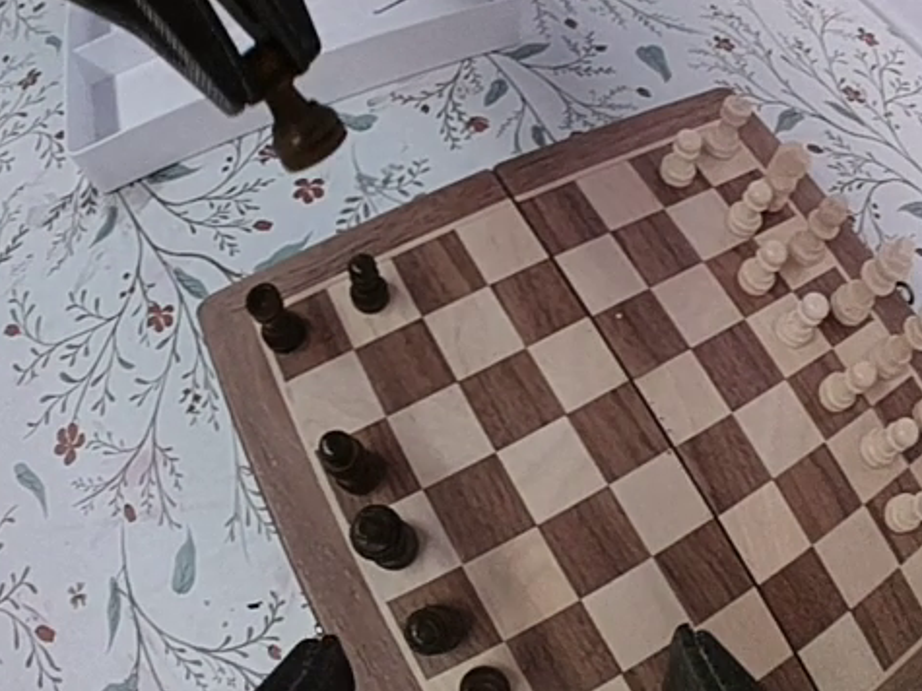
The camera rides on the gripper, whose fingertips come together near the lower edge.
Before grasping the white tray at (424, 33), what lateral and vertical alignment move is needed?
[A] right: 3.7 cm; down: 9.0 cm
[B] left: 3.7 cm; up: 9.0 cm
[C] left: 3.7 cm; down: 9.0 cm
[D] right: 3.7 cm; up: 9.0 cm
-> [B] left: 3.7 cm; up: 9.0 cm
distance camera the board at (622, 468)
[A] 23.4 cm
[B] 11.8 cm
-> [A] 23.4 cm
gripper pushed 20 cm where it points... still short of the white tray at (424, 33)?
[A] No
[B] Yes
-> [B] Yes
Determine how far the end effector tips are from the dark pawn at (381, 536).
[A] 8.8 cm
[B] 13.1 cm
-> [A] 8.8 cm
By how much, and which way, is the board at (622, 468) off to the side of the gripper?
[A] right: 4.6 cm
[B] left: 4.6 cm
-> [A] right: 4.6 cm
